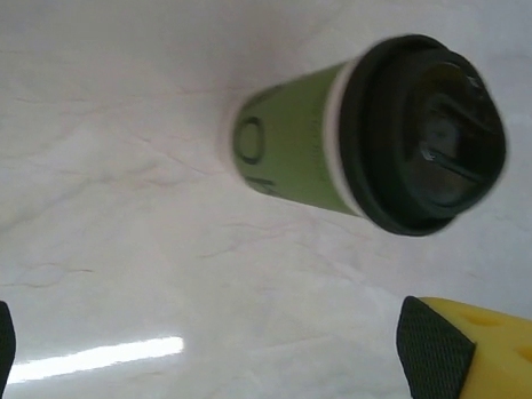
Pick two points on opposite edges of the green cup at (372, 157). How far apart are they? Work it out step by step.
Physical span ≈ 7.8 cm
Endpoints: (335, 66), (404, 235)
Apparent span = sqrt((404 - 335)^2 + (235 - 66)^2) = 183 px
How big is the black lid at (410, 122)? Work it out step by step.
Physical span ≈ 7.8 cm
Endpoints: (373, 48), (456, 214)
Apparent span = sqrt((456 - 373)^2 + (214 - 48)^2) = 186 px
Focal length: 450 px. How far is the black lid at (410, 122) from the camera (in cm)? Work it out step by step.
Depth = focal length * physical span / apparent span = 450 * 7.8 / 186 = 18.9 cm
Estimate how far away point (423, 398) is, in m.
0.084
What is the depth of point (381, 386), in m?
0.360
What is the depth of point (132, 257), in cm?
24.5
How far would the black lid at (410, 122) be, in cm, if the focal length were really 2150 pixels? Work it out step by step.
Depth = focal length * physical span / apparent span = 2150 * 7.8 / 186 = 90.2 cm
